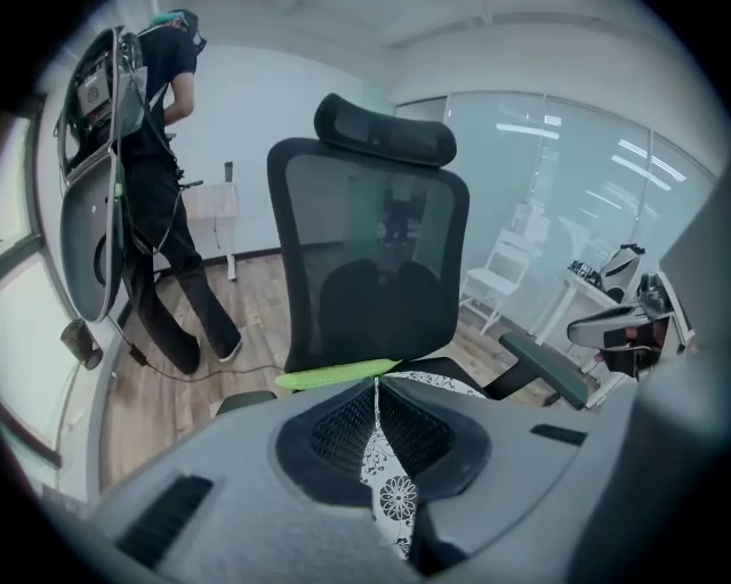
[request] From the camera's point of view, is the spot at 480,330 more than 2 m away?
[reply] no
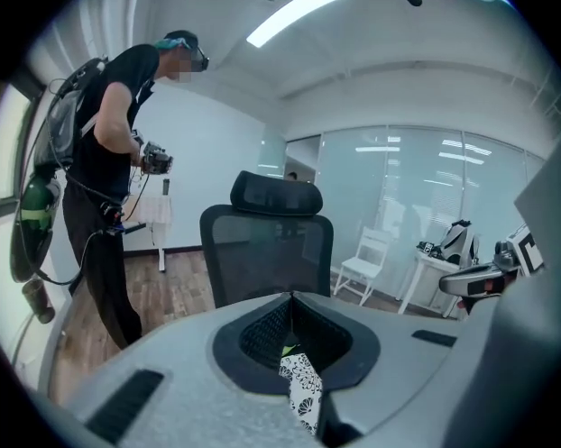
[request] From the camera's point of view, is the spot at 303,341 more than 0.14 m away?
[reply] no
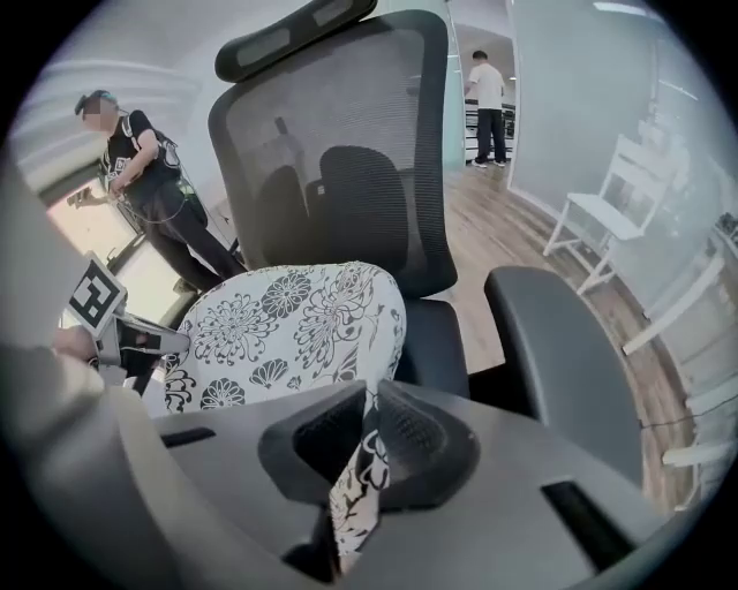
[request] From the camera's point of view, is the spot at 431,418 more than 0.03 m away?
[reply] yes
